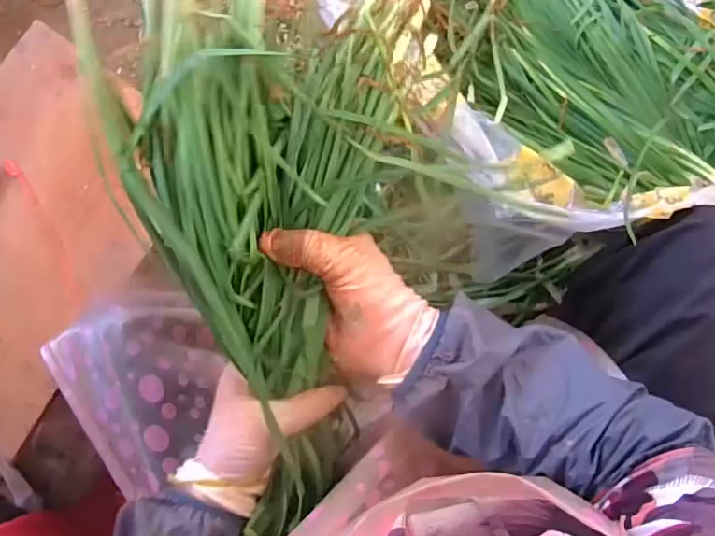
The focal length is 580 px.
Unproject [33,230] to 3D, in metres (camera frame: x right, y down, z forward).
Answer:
(-0.377, -0.033, 0.595)

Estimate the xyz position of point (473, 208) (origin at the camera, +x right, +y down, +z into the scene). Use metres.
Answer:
(0.098, -0.048, 0.475)

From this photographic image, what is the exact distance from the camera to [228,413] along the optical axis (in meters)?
0.38

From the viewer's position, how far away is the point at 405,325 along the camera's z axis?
343mm

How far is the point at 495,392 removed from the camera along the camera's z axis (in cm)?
32.8

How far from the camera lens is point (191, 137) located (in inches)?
11.77

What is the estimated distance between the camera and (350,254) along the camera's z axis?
346 mm

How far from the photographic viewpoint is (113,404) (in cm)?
43.4

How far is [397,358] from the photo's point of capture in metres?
0.35

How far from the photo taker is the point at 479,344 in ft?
1.04

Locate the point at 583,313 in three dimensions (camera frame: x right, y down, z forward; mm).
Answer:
(207, 47, 499)

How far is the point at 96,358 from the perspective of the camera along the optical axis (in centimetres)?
44.7
